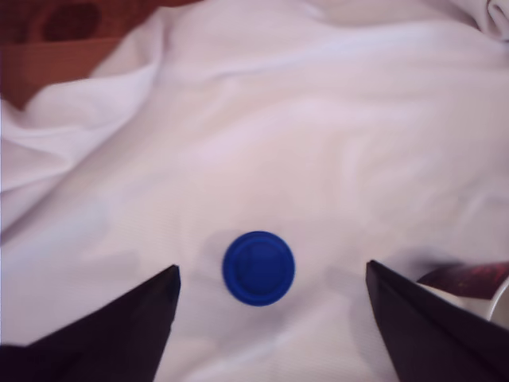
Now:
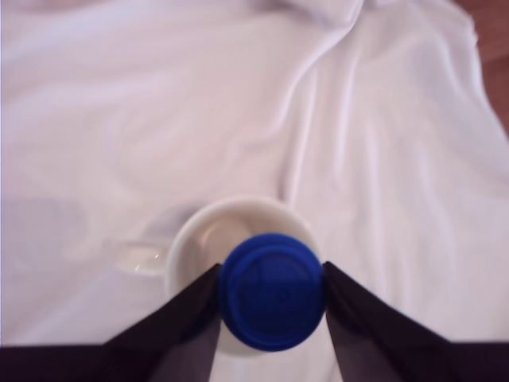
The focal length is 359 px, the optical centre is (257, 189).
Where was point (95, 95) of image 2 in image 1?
[324, 107]
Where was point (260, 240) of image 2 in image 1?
moved
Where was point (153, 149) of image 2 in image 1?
[375, 173]
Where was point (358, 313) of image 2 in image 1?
on the gripper
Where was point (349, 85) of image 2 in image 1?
out of view
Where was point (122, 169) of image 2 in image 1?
[340, 188]
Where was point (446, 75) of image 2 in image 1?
out of view
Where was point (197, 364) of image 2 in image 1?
on the gripper
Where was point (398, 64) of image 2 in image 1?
out of view
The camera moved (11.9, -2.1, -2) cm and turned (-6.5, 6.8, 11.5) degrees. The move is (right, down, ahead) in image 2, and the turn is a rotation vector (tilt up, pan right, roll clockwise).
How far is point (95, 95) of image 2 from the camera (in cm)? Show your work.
In image 1: (324, 107)
Lens distortion: small
With the camera's turn undone = (324, 107) rotated by (6.5, -6.8, -11.5) degrees = (260, 56)
Shift in x = 260 - 95 = 165 px
Pixels from centre = 260 - 257 = 3 px
Depth = (focal length * move right - pixels from centre * move ahead) / shift = (359 * 11.9 - 3 * (-2)) / 165 = (4272.1 - (-6)) / 165 = 4278.1 / 165 = 25.9 cm
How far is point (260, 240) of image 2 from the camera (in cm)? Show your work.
In image 1: it moved, so can't triangulate
Depth by eye ≈ 11.9 cm
